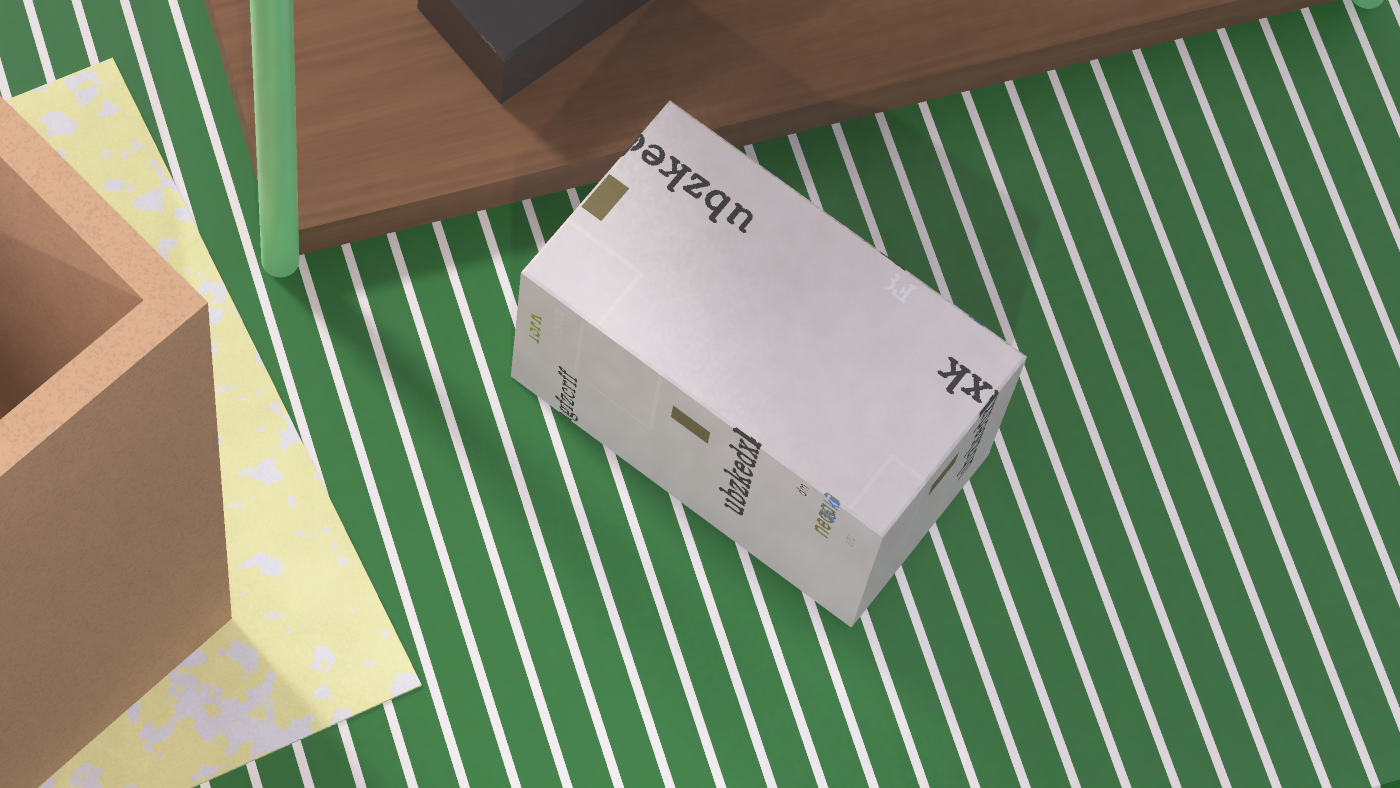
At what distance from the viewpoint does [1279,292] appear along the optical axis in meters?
1.21

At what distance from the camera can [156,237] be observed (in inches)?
46.82

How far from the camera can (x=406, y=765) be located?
1.14m

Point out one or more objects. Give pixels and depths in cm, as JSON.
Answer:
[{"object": "box", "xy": [761, 362], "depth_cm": 111.0}]

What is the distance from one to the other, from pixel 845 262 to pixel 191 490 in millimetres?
195

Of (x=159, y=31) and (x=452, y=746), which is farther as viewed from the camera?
(x=159, y=31)

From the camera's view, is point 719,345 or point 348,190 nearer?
point 719,345

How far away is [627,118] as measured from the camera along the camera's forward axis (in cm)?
119.7

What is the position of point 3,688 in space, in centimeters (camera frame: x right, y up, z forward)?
(-17.3, -7.3, 104.0)

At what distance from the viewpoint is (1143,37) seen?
123.1 cm

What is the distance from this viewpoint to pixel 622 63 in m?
1.20

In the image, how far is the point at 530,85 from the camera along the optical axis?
1.20 metres

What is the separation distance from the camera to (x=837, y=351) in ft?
3.65

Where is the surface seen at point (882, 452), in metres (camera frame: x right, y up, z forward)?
(0.048, -0.015, 1.103)

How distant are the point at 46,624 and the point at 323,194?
197 mm

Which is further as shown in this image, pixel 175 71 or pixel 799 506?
pixel 175 71

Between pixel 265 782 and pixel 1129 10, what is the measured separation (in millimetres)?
337

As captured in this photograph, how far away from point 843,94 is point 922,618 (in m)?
0.15
